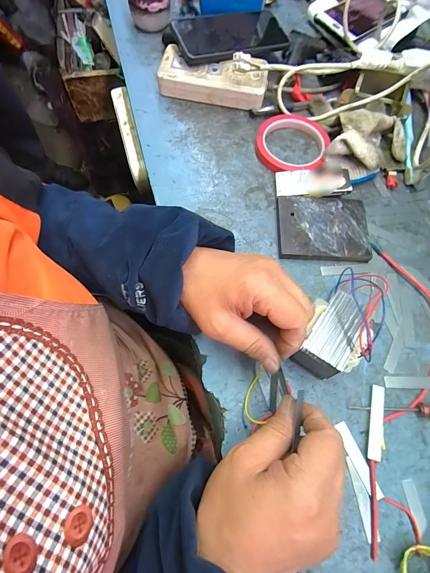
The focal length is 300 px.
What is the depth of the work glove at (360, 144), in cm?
39.3
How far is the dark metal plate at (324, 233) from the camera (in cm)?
36.2
